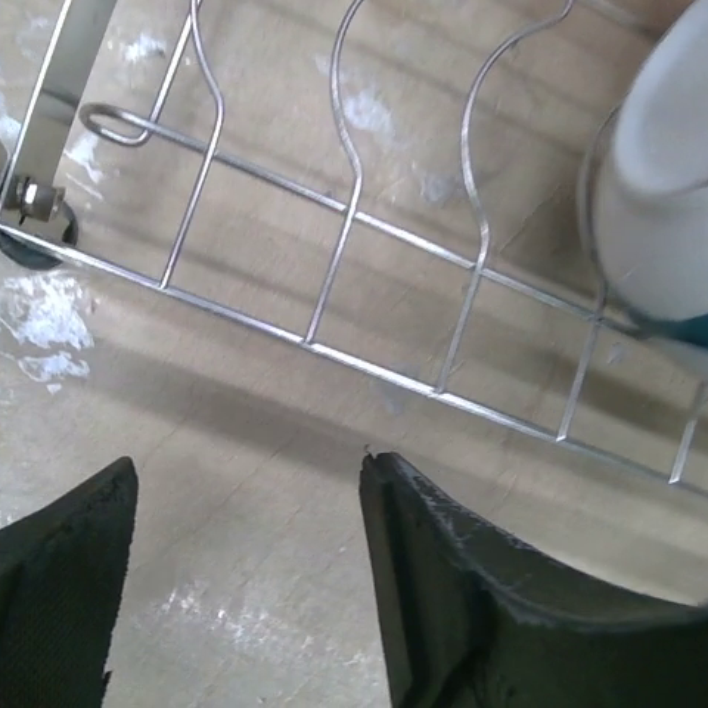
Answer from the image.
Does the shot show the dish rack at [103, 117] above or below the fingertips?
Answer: above
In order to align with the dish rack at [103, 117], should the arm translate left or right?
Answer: left
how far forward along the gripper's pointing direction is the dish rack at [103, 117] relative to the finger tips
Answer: about 10.3 cm
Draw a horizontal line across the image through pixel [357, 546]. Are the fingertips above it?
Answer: yes
